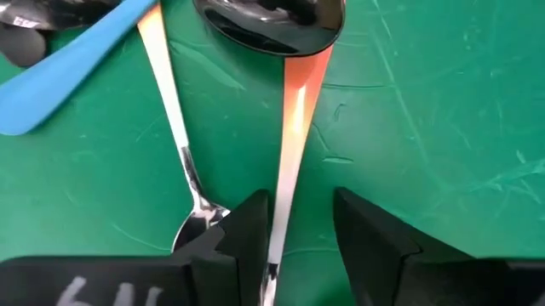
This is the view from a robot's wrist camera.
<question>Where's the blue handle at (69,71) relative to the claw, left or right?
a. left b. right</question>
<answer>a</answer>
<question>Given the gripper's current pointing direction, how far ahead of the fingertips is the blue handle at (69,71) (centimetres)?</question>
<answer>1.4 cm</answer>
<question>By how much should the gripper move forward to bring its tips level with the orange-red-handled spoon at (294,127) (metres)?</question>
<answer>0.009 m</answer>
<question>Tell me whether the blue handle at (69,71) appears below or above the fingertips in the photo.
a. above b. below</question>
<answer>a</answer>
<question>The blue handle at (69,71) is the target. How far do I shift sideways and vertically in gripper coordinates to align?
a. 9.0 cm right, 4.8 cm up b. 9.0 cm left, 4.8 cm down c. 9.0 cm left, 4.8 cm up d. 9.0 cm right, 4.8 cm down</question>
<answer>c</answer>
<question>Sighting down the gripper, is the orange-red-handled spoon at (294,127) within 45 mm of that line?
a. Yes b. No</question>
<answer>a</answer>
